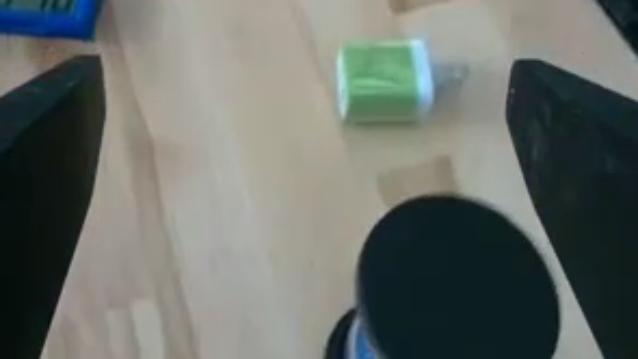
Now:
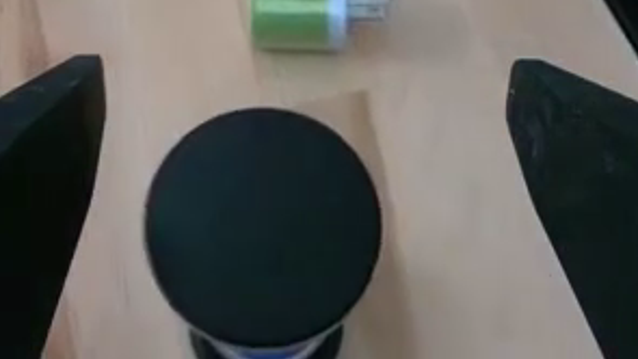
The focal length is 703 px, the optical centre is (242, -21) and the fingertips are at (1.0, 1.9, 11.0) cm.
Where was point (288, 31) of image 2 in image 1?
[380, 106]
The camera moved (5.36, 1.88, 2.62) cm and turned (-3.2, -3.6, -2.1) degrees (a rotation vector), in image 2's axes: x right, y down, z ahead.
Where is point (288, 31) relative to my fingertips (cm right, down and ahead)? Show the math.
Same point in image 1: (380, 106)
Lens distortion: small
With the camera's turn undone = (380, 106) rotated by (3.2, 3.6, 2.1) degrees = (421, 73)
Shift in x = 421 - 288 = 133 px
Pixels from centre = 421 - 242 = 179 px
Depth = (focal length * move right - pixels from centre * move ahead) / shift = (703 * 5.36 - 179 * 2.62) / 133 = (3768.08 - 468.98) / 133 = 3299.1 / 133 = 24.8 cm
Right of the camera = (x - centre x) * depth / focal length = (288 - 242) * 24.8 / 703 = 1.6 cm
Down from the camera = (y - centre y) * depth / focal length = (31 - (-21)) * 24.8 / 703 = 1.8 cm
From the fingertips = (right, down, depth) - fingertips = (1.6, 1.8, 24.8) - (1.0, 1.9, 11.0) = (0.6, -0.1, 13.8) cm
Would closing now pinch that exact spot? no
